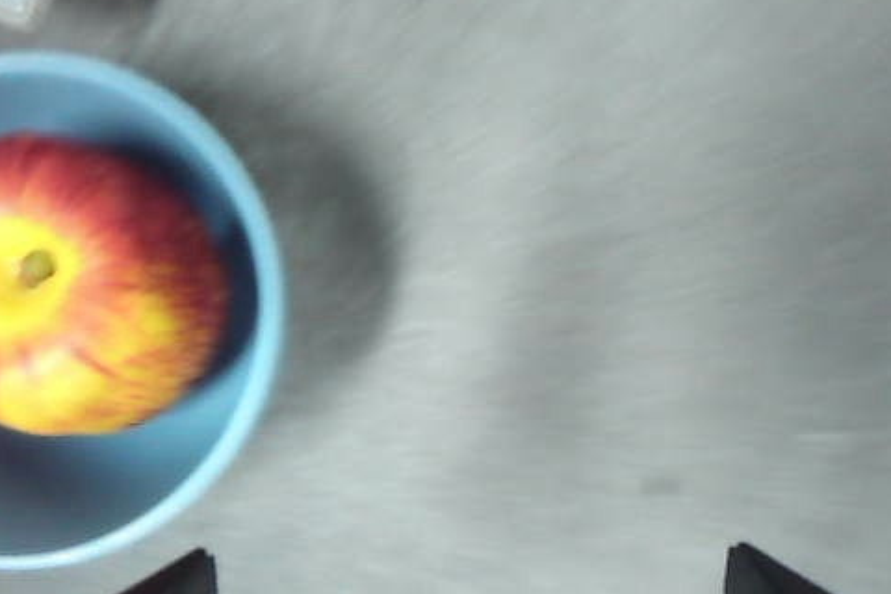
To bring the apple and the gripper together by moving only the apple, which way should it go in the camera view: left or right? right
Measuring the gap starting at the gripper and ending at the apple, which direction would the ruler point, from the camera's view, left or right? left
